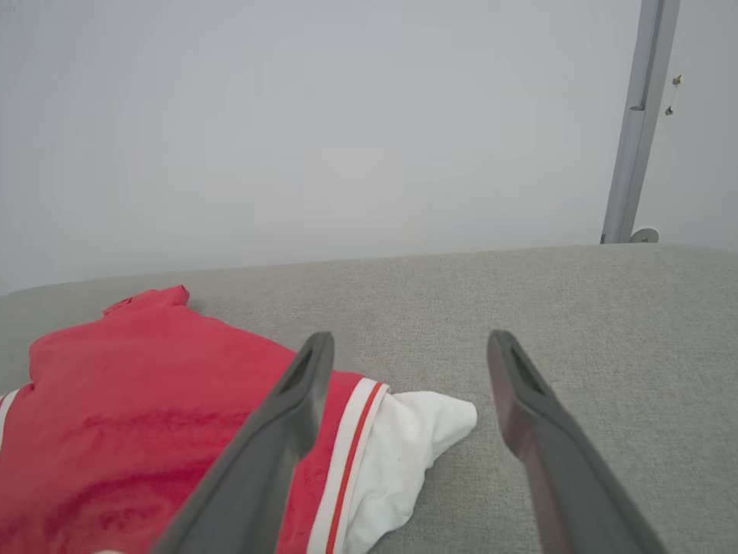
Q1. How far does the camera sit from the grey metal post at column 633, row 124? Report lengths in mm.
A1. 501

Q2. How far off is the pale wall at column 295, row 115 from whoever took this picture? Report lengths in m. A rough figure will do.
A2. 0.53

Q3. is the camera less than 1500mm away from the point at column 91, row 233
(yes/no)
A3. yes

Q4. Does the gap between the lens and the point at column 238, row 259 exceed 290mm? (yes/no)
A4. yes

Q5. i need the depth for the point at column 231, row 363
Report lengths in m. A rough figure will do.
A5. 0.27

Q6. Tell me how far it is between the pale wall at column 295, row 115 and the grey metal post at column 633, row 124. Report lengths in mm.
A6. 472

